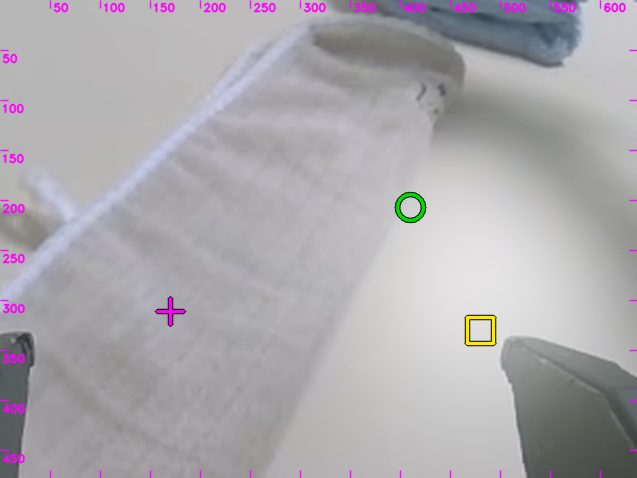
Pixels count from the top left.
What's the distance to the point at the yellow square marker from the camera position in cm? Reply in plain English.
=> The point at the yellow square marker is at a depth of 35 cm.
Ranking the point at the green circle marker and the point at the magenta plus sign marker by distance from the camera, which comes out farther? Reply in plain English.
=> Of the pair the point at the green circle marker and the point at the magenta plus sign marker, the one farther out is the point at the green circle marker.
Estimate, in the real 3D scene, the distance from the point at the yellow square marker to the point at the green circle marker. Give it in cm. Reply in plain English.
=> The real-world distance between the point at the yellow square marker and the point at the green circle marker is approximately 8 cm.
